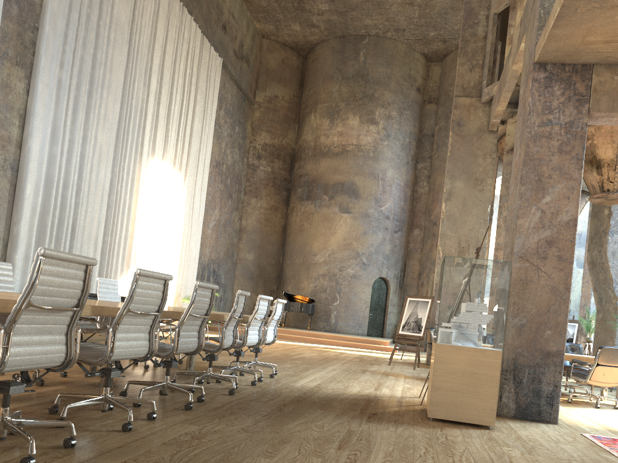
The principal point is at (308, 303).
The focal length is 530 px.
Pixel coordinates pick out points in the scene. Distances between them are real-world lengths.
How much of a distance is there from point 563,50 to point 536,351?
10.3 feet

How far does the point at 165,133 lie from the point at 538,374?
11580 millimetres

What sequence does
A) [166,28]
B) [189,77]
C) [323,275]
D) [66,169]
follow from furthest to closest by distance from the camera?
[323,275], [189,77], [166,28], [66,169]

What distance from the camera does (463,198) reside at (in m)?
12.6

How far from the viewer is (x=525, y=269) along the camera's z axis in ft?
18.6

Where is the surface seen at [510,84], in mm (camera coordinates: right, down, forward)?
(3863, -4196, 10148)

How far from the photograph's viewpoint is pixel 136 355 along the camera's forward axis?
361 cm

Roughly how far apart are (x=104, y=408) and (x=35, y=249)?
24.2 feet

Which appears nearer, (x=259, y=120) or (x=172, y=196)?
(x=172, y=196)

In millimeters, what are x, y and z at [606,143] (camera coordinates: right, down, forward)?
(5310, -2844, 9455)

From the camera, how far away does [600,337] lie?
12.3 meters

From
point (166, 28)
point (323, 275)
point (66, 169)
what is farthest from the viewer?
point (323, 275)

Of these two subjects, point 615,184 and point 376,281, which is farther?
point 376,281

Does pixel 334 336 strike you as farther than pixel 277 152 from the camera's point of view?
No

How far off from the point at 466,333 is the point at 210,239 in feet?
55.4

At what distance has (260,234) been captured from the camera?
21047mm

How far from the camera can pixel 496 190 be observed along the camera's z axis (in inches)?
636

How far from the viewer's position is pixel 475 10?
12.9 metres

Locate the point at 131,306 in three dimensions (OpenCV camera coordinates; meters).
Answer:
(-1.13, 0.02, 3.36)

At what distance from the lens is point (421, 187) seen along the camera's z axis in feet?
69.4

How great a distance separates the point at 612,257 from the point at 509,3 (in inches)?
244

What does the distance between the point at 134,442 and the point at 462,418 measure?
3.02 m

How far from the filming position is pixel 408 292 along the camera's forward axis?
21064mm
